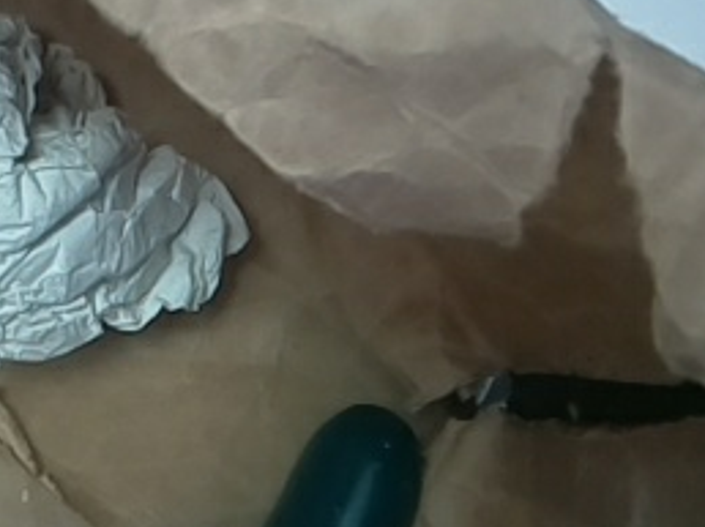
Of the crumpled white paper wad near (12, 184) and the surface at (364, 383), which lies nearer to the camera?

The crumpled white paper wad near (12, 184)

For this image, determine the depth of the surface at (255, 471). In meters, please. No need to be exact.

Roughly 0.16 meters

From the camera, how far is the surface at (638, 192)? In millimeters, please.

Roughly 75 millimeters

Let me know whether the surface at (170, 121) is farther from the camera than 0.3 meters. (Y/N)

N

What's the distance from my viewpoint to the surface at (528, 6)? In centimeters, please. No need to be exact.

Roughly 8 centimeters

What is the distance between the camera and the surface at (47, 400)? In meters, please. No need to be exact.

Roughly 0.15 meters

